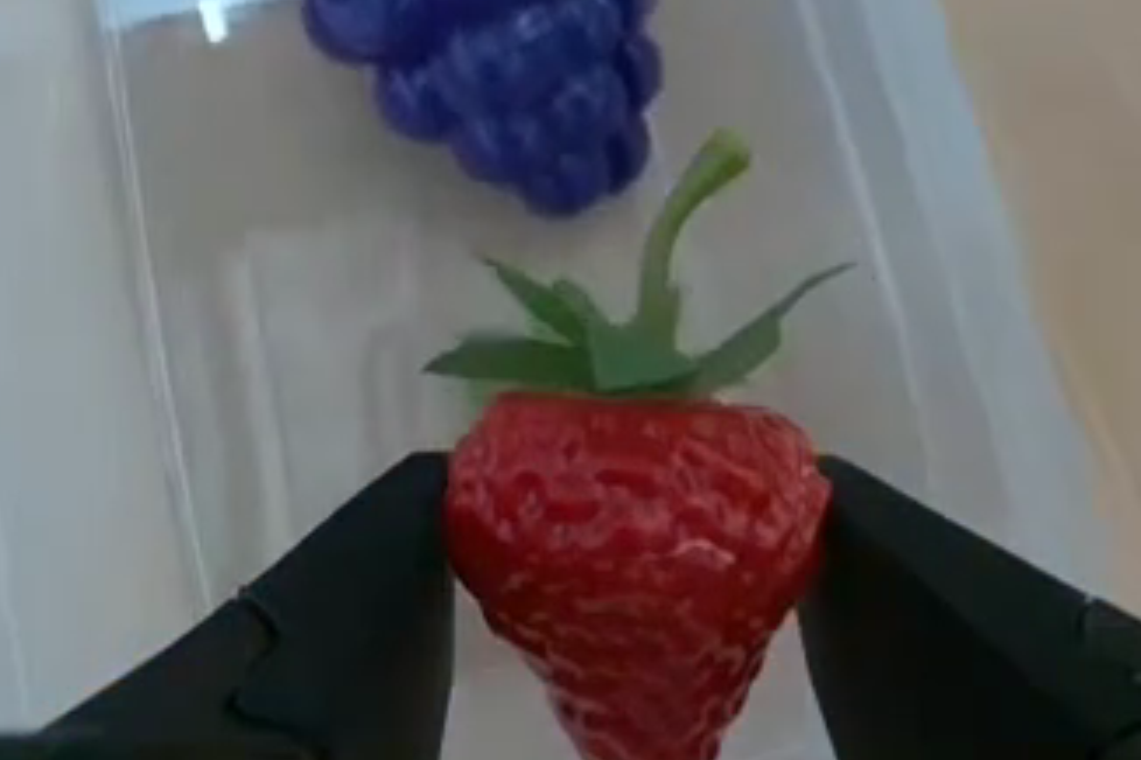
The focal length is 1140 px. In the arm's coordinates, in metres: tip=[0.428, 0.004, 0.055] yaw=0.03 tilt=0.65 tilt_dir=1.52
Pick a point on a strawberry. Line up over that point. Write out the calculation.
Strawberry: pixel (635, 562)
Spot straight below the gripper: (638, 518)
Error right in the picture ≈ -0.004 m
Error up in the picture ≈ -0.006 m
Picture right, in the arm's axes = (cos(yaw), sin(yaw)) = (cos(0.03), sin(0.03)) = (1.000, 0.030)
Picture up, in the arm's axes = (-sin(yaw), cos(yaw)) = (-0.030, 1.000)
Move = error right × picture right + error up × picture up = -0.004 × (1.000, 0.030) + (-0.006) × (-0.030, 1.000) = (-0.004, -0.006) m
New position = tip + move = (0.428, 0.004) + (-0.004, -0.006) = (0.424, -0.002) m
Length of the move = √((-0.004)² + (-0.006)²) = 0.007 m
Lined up to begin with (within 0.02 m)? 0.007 < 0.02, so yes
